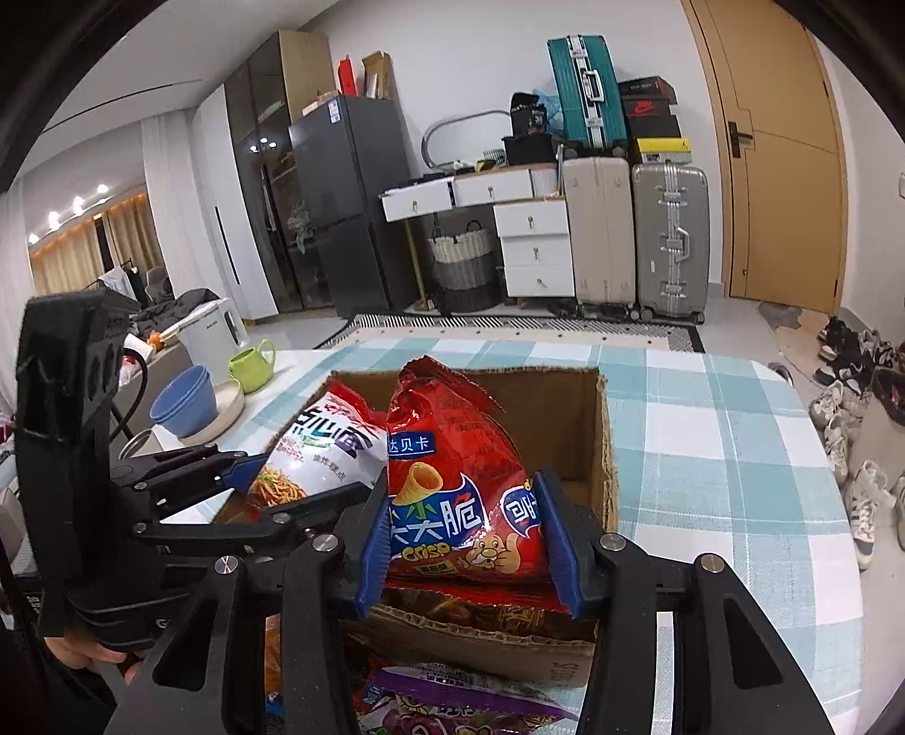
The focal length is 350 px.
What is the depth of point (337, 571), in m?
0.069
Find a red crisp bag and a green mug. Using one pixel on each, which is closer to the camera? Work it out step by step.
Red crisp bag: pixel (452, 468), depth: about 10.7 cm
Green mug: pixel (251, 364), depth: about 75.9 cm
Depths: 10.7 < 75.9
Closer: red crisp bag
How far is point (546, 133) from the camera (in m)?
1.354
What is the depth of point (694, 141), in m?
1.260
